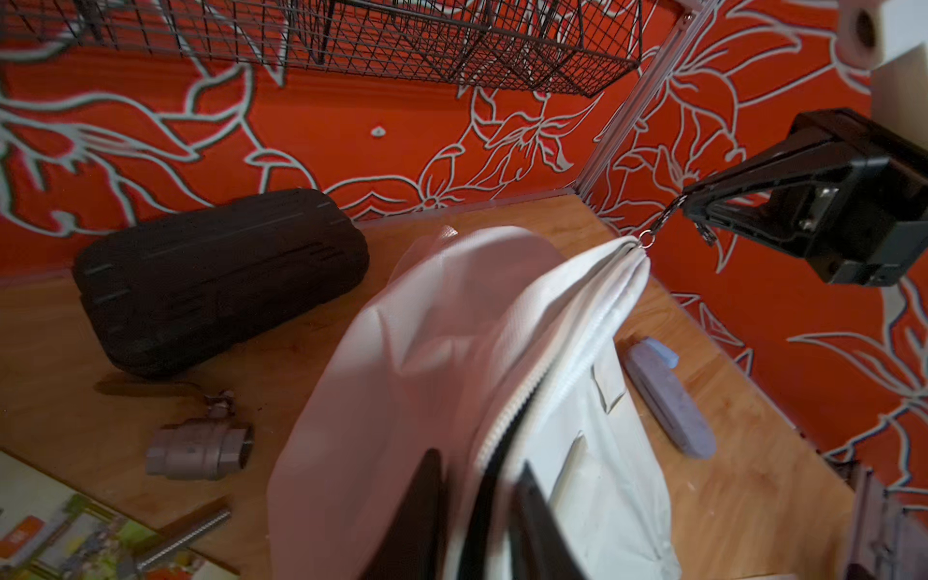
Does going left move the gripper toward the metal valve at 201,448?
yes
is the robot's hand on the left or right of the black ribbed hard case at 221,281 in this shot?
right
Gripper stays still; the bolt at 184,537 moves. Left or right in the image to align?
right
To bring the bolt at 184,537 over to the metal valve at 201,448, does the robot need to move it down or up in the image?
up
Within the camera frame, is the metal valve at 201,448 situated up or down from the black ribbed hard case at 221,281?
down
